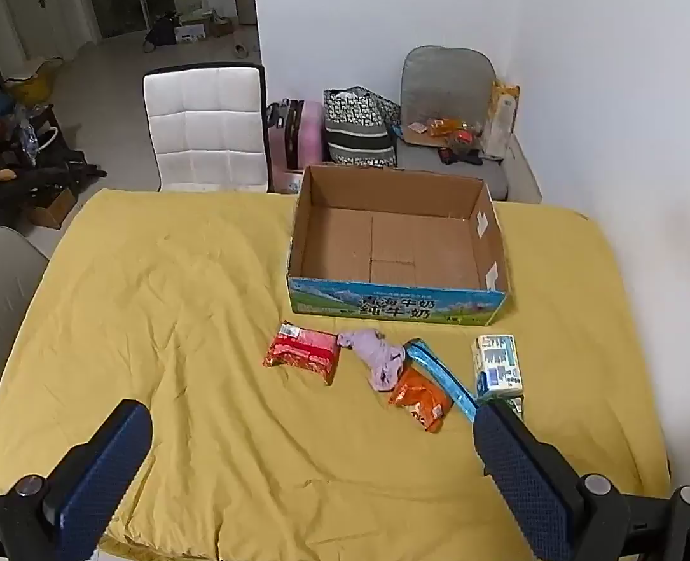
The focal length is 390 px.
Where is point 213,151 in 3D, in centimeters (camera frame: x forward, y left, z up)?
(111.3, 40.2, 40.2)

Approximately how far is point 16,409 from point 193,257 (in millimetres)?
429

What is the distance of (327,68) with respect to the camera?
4.437ft

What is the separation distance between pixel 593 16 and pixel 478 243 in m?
0.693

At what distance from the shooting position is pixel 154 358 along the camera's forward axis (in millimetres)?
543

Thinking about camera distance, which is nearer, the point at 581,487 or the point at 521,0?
the point at 581,487

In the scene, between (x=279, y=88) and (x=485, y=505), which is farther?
(x=279, y=88)

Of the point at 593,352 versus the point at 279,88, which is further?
the point at 279,88

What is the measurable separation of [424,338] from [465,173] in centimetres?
88.5

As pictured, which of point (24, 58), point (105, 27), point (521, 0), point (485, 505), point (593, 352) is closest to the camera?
point (485, 505)

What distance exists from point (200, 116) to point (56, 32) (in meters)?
4.051

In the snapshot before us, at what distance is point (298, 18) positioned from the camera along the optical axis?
1.184 metres

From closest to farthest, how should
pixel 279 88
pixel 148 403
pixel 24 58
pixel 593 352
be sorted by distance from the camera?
pixel 148 403 → pixel 593 352 → pixel 279 88 → pixel 24 58

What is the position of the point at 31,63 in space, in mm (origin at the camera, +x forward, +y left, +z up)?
(2385, 2950, 2141)

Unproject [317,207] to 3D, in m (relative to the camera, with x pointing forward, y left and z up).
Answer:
(0.735, 0.051, 0.139)

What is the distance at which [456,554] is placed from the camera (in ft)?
1.323

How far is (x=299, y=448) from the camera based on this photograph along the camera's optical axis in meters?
0.488

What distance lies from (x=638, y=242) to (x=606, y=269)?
0.296 feet

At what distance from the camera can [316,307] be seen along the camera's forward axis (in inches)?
23.08

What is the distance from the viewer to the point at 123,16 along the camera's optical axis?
3.146 m

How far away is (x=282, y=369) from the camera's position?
1.812ft

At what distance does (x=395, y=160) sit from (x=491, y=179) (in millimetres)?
350

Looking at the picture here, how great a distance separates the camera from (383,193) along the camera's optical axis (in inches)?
27.61
